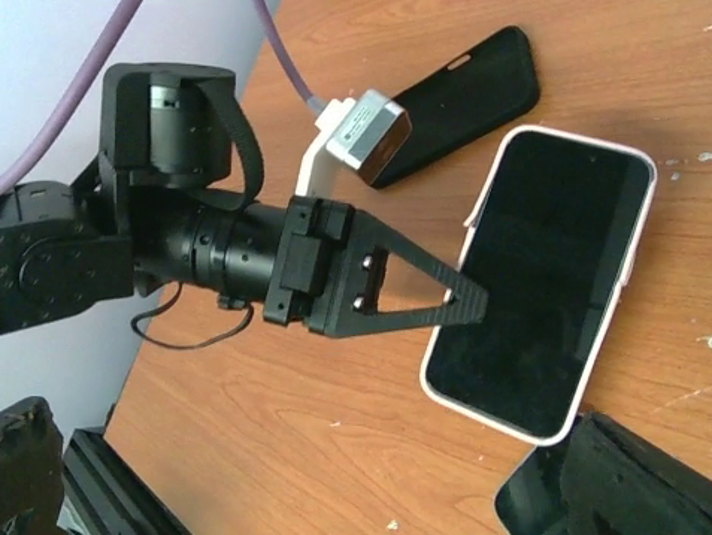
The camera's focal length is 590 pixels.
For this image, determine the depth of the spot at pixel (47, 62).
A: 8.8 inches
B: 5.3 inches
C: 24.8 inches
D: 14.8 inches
C
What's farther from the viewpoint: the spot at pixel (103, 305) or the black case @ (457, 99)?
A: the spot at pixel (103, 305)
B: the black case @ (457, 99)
A
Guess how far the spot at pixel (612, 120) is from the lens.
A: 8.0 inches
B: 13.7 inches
B
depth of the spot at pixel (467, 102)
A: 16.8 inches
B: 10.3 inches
A
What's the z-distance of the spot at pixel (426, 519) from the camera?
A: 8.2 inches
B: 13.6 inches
B
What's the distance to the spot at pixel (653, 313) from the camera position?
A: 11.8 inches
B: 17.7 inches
A
